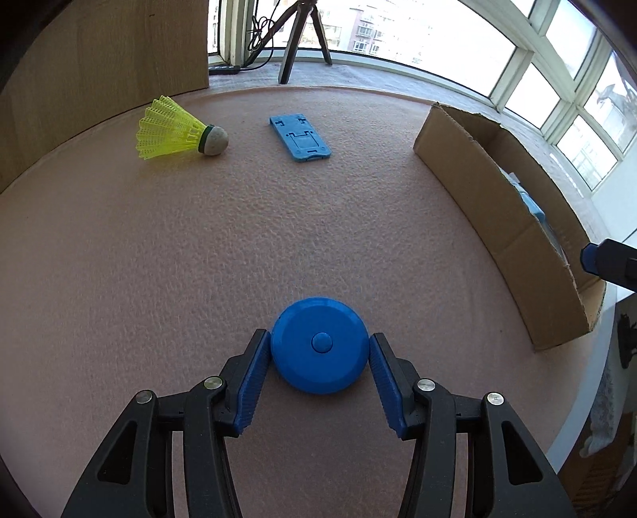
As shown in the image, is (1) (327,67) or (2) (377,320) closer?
(2) (377,320)

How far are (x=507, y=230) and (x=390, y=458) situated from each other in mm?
189

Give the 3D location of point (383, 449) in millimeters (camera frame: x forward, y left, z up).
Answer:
(106, -35, -97)

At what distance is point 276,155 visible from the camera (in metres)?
0.195

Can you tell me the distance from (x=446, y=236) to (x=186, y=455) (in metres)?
0.214

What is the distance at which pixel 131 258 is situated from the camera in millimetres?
130

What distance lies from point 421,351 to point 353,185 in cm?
13.5

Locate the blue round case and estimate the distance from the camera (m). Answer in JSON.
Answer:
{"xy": [319, 345], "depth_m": 0.109}

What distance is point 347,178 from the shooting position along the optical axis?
0.194 meters

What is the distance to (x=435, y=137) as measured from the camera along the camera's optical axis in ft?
0.655

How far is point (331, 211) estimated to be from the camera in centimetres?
17.3

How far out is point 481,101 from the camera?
0.561 metres

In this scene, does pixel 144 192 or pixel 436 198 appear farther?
pixel 436 198

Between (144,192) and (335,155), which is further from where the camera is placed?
(335,155)

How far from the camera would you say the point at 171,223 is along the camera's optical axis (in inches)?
5.80

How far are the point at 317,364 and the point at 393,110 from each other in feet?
1.149

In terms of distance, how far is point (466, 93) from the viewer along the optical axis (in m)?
0.527

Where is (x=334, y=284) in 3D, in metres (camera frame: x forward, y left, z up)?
(0.147, -0.009, -0.007)
